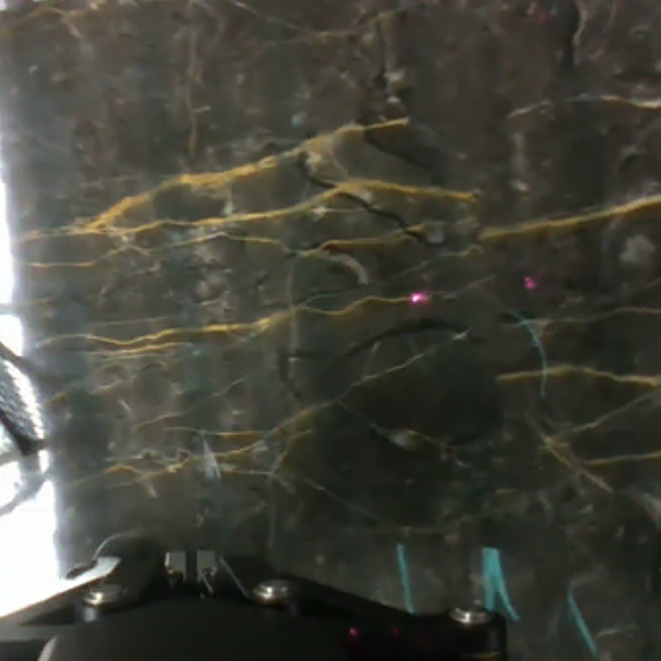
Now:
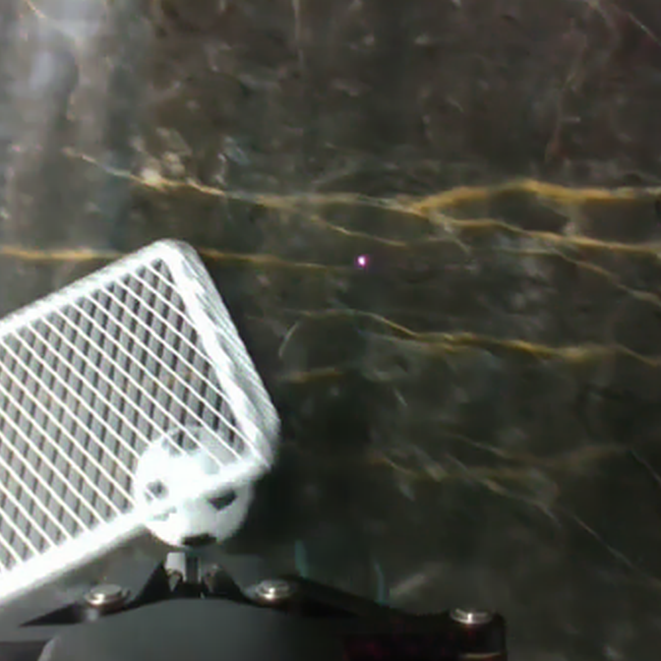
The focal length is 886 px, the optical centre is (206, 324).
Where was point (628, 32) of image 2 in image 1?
[229, 13]
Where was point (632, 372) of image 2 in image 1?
[322, 328]
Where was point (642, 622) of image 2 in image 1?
[401, 572]
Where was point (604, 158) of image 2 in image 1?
[242, 136]
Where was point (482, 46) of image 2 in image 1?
[108, 66]
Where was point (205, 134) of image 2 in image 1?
out of view
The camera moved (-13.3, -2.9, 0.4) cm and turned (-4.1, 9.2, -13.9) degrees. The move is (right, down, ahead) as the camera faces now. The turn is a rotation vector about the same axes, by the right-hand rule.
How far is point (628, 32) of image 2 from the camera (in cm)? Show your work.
Match in image 1: (229, 13)
Lens distortion: small
Without the rotation = (229, 13) rotated by (4.1, -9.2, 13.9) degrees = (171, -63)
Shift in x = 171 − 628 = -457 px
Pixels from centre = 171 − 206 = -35 px
Depth = (focal length × move right − pixels from centre × move ahead) / shift = (886 × (-13.3) − (-35) × 0.4) / (-457) = (-11783.8 − (-14)) / (-457) = -11769.8 / (-457) = 25.8 cm
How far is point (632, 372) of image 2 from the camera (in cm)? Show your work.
Match in image 1: (322, 328)
Lens distortion: small
Without the rotation = (322, 328) rotated by (4.1, -9.2, 13.9) degrees = (184, 276)
Shift in x = 184 − 632 = -448 px
Pixels from centre = 184 − 206 = -22 px
Depth = (focal length × move right − pixels from centre × move ahead) / shift = (886 × (-13.3) − (-22) × 0.4) / (-448) = (-11783.8 − (-8.8)) / (-448) = -11775 / (-448) = 26.3 cm
